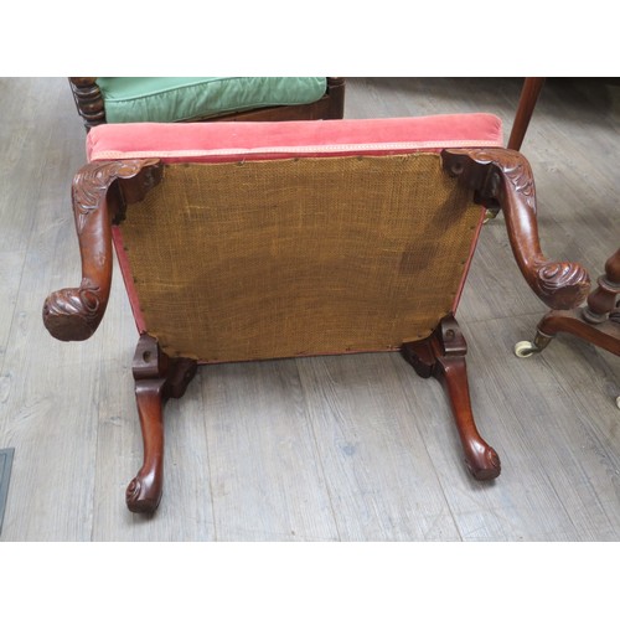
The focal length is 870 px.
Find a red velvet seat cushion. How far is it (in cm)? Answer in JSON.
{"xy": [292, 137], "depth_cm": 122.6}
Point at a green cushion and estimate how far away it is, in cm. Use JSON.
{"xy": [201, 97], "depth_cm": 173.5}
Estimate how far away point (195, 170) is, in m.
1.219
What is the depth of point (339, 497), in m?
1.501
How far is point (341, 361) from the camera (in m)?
1.706
